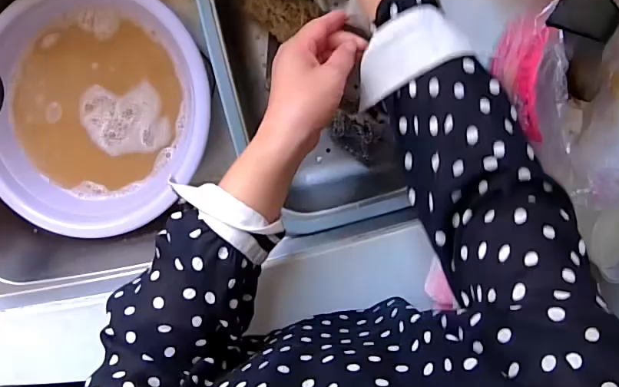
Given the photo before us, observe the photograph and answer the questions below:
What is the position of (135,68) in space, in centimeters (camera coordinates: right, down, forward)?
(-22.5, -16.1, 56.7)

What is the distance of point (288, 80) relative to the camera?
0.34 m

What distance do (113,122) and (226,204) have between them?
330mm

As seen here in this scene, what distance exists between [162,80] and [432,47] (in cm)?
37.6

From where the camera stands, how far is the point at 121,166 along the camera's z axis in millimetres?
600

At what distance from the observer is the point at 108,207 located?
571 millimetres

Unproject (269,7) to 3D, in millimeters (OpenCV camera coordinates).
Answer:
(-39, -196, 471)

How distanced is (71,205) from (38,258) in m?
0.08

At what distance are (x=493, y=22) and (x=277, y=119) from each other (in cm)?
25.8

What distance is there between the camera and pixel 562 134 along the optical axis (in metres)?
0.31

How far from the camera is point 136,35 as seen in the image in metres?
0.55

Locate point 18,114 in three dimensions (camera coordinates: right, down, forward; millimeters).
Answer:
(-403, -104, 560)

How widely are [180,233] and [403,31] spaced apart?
227mm

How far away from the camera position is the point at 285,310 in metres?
0.49

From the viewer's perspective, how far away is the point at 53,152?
1.905 ft

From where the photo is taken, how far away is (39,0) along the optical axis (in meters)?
0.49

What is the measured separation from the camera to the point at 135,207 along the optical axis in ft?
1.89

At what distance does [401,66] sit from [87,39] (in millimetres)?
426
